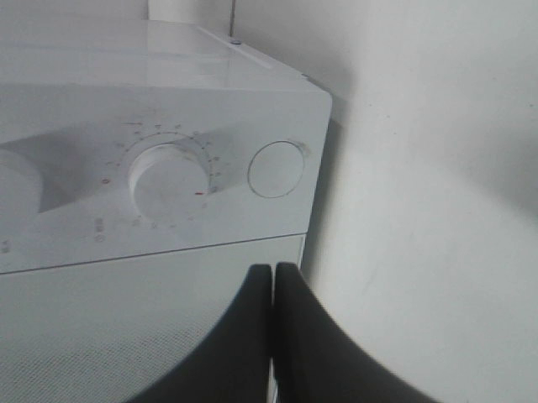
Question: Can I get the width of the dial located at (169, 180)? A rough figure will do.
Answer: approximately 4 centimetres

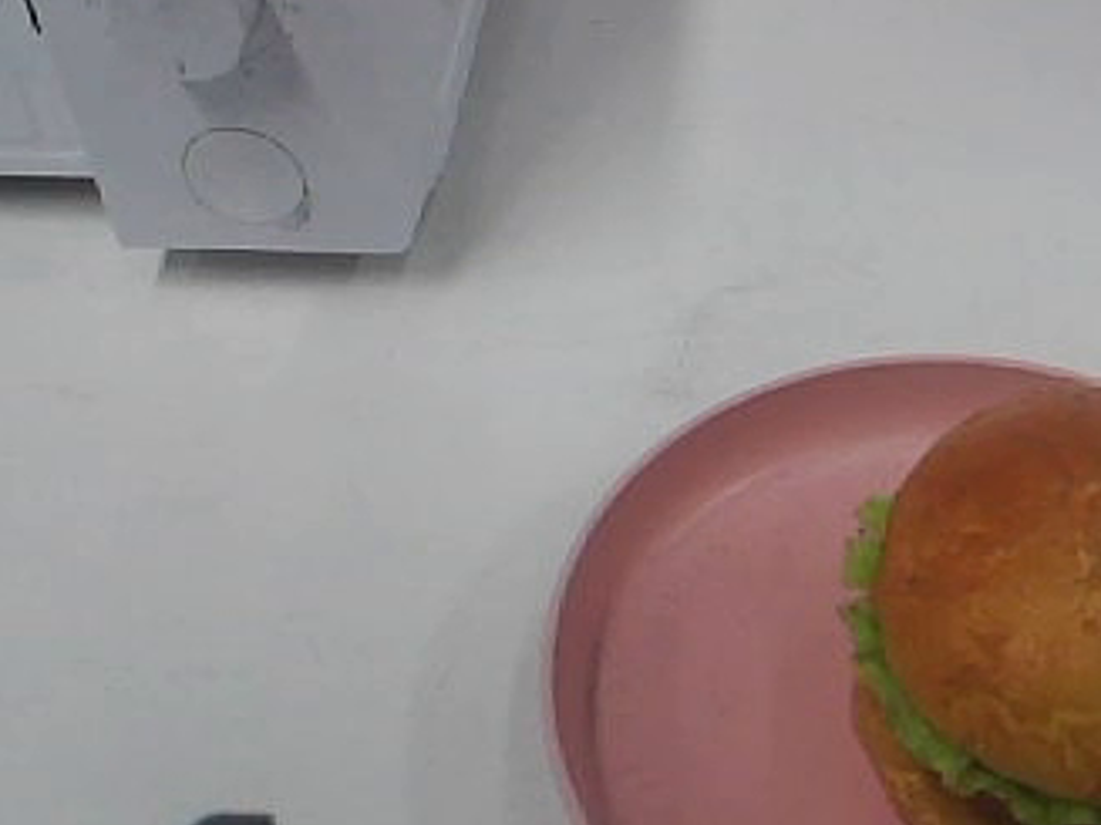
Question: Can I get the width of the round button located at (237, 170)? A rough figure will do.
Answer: approximately 3 centimetres

